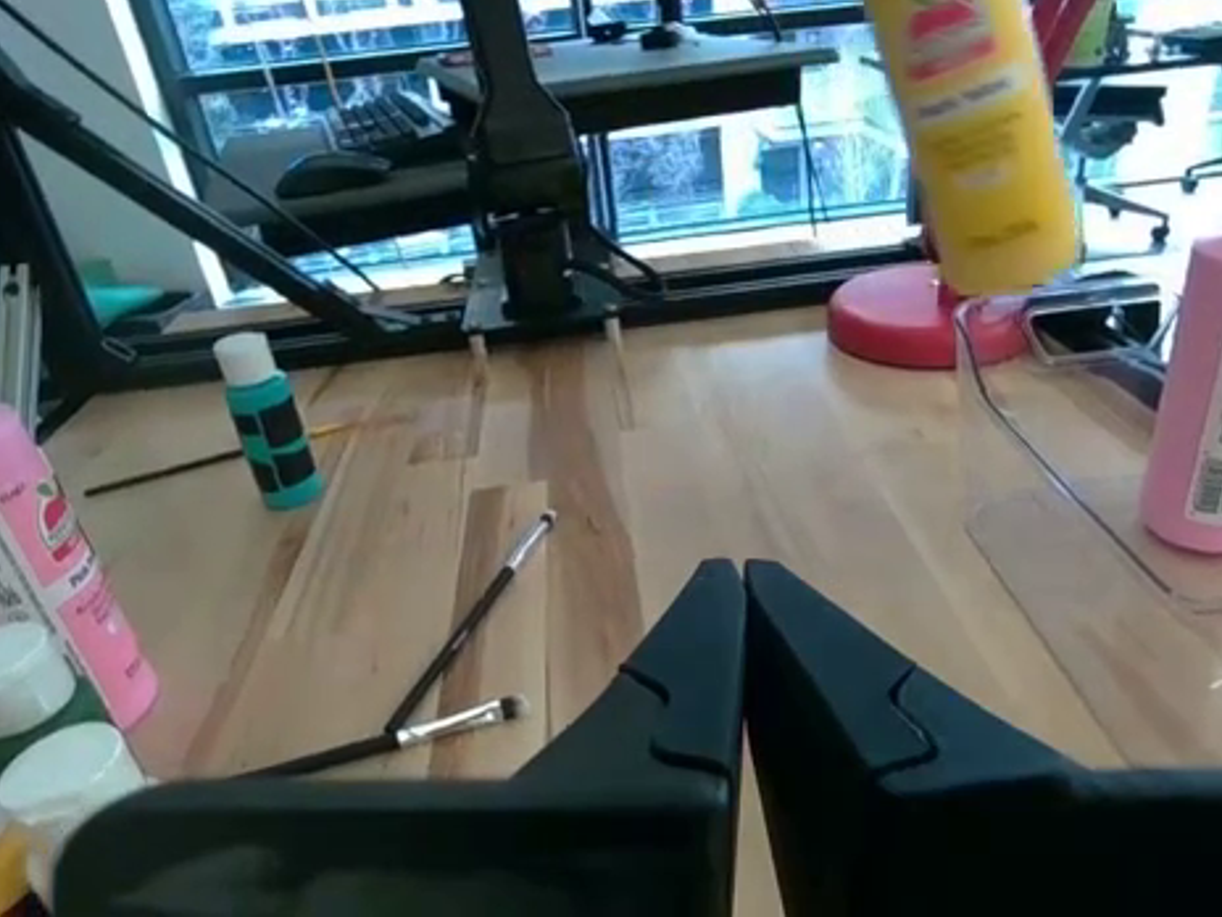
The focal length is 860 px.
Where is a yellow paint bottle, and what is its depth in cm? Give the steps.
Pixel: (967, 114)
Edge pixels: (911, 139), (1050, 100)
Size in the image = √((1050 − 911)² + (139 − 100)²) = 144 px
Real size ≈ 4.6 cm
Distance = focal length × real size ÷ size in the image = 860 × 4.6 ÷ 144 = 27.5 cm
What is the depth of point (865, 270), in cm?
72.5
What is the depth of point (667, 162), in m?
3.440
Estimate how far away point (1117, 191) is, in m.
3.480
